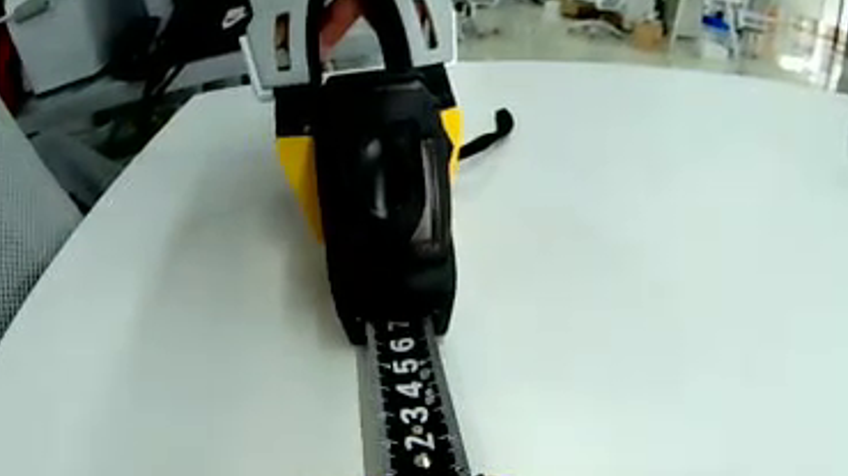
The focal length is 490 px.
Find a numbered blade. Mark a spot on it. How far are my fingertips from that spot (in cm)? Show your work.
Where the fingertips would meet: pixel (450, 462), depth ≈ 12.5 cm
Numbered blade: pixel (424, 465), depth ≈ 11.8 cm
Ahead = object depth − fingertip depth = 11.8 − 12.5 = -0.7 cm
Right of the fingertips ≈ -0.7 cm
Down from the fingertips ≈ -0.3 cm
Straight-line distance = √(ahead² + right² + down²) = √((-0.7)² + (-0.7)² + (-0.3)²) = 1.0 cm
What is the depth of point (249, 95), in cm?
48.2
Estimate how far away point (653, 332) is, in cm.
18.0
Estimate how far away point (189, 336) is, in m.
0.186
